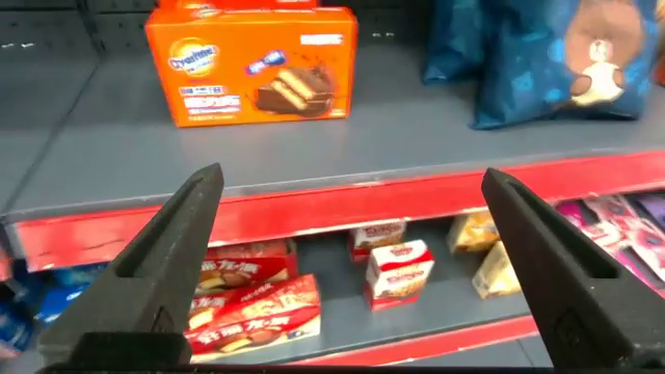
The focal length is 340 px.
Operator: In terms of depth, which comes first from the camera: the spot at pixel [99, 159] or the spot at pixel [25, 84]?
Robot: the spot at pixel [99, 159]
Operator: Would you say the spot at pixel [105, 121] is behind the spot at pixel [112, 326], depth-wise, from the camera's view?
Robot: yep
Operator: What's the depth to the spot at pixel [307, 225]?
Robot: 31.1 cm
